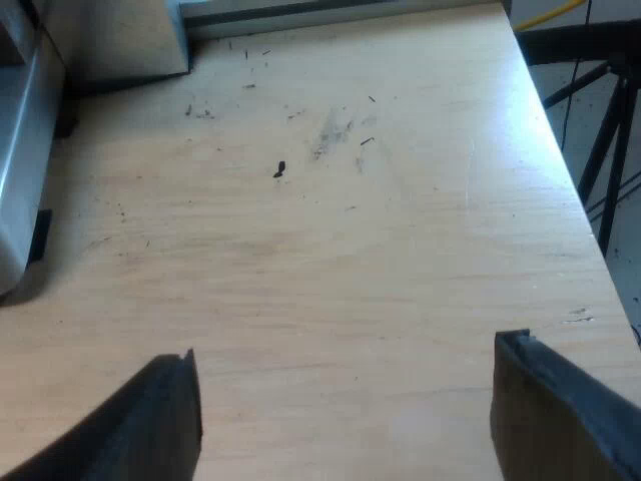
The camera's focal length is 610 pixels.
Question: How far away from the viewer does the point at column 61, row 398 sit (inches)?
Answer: It's roughly 11.7 in from the lens.

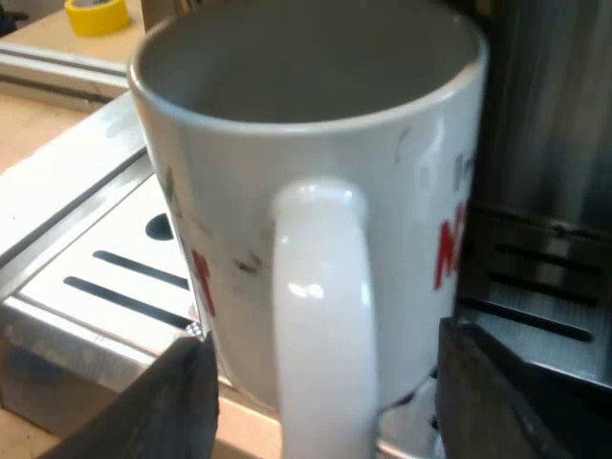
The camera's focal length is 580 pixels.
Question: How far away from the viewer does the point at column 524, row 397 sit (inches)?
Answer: It's roughly 3.2 in from the lens.

